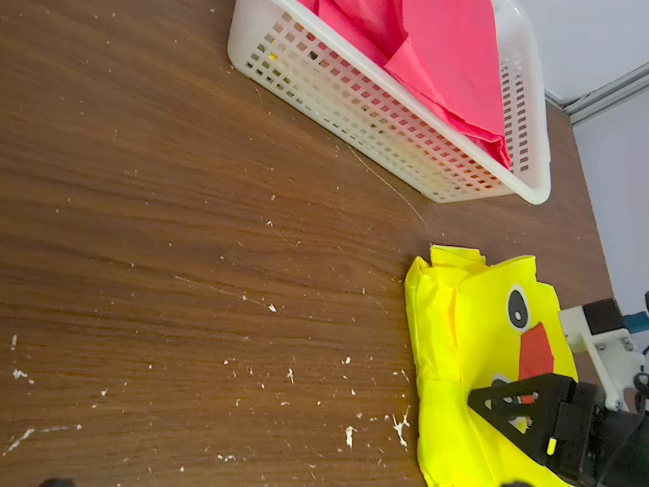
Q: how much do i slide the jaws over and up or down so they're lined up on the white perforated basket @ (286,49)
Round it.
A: Adjust 0 centimetres to the left and 7 centimetres up.
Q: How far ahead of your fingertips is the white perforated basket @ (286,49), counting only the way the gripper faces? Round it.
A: Close to 30 centimetres.
